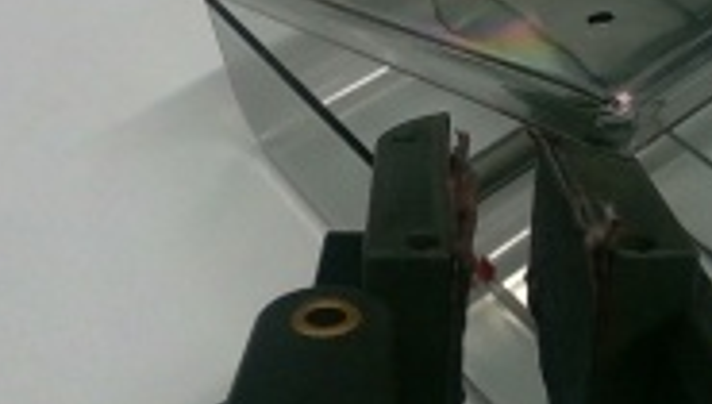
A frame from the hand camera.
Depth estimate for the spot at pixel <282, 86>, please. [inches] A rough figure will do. The camera is 6 in from the spot at pixel <282, 86>.
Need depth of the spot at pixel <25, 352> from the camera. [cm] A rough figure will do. Somewhere near 19 cm.
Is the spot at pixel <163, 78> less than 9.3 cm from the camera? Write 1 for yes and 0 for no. 0
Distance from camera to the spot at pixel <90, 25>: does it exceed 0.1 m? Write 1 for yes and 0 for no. 1
